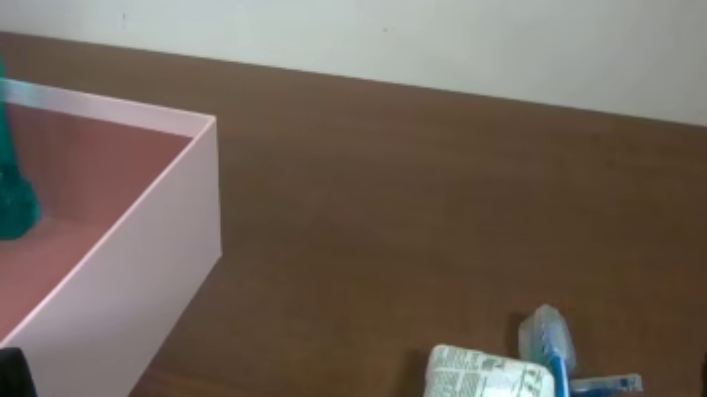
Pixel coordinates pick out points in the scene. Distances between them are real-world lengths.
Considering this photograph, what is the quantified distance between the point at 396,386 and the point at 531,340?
73 mm

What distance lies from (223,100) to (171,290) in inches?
10.82

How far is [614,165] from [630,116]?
4.39 inches

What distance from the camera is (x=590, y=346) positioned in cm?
35.0

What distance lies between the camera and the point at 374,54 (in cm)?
61.3

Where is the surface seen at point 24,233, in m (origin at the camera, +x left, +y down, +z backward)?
(0.197, 0.020, -0.385)

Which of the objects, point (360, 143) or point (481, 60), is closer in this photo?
point (360, 143)

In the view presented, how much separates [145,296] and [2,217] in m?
0.136

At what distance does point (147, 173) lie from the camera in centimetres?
35.5

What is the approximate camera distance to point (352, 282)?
376 millimetres

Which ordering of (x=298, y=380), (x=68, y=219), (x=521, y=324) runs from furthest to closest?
(x=68, y=219) > (x=521, y=324) > (x=298, y=380)

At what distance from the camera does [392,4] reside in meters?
0.584

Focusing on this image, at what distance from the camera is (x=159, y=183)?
0.924 ft

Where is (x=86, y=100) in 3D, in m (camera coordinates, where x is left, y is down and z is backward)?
(0.145, -0.053, -0.343)

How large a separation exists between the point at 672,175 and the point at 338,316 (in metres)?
0.319

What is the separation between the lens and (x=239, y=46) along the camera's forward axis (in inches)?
24.80

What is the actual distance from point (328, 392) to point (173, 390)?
72 mm

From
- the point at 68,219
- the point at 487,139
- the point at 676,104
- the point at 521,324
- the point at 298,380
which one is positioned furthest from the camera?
the point at 676,104

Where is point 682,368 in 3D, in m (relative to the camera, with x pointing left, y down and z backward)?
(-0.171, 0.087, -0.343)

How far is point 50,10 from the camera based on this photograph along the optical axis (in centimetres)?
64.1

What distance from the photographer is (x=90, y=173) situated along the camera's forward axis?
1.195 feet

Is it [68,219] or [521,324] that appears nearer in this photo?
[521,324]

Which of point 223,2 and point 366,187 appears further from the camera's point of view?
point 223,2
